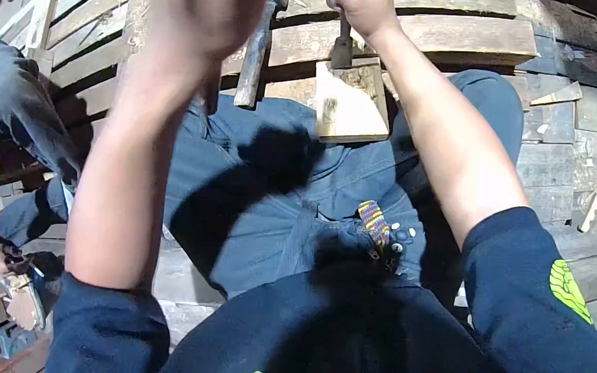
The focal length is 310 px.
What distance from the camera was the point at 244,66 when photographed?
48.3 cm

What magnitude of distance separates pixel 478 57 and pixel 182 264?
763mm

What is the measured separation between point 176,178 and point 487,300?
0.395 metres

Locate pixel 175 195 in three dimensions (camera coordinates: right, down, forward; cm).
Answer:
(-17.2, 1.1, 41.5)

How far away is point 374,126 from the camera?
44.7 cm

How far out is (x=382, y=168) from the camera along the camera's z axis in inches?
17.69

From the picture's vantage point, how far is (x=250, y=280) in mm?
446

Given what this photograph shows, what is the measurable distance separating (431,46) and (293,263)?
0.433 metres

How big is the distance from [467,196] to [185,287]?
2.098 feet

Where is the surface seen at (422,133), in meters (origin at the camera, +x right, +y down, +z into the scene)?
(0.126, -0.056, 0.300)

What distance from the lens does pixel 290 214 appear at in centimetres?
45.6

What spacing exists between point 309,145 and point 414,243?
0.752ft

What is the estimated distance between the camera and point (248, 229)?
44.2 centimetres

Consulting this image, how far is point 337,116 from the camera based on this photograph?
18.29 inches

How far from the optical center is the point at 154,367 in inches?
7.65

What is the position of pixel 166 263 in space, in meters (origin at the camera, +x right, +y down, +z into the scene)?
(-0.322, 0.182, 0.695)

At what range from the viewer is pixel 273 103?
532 millimetres
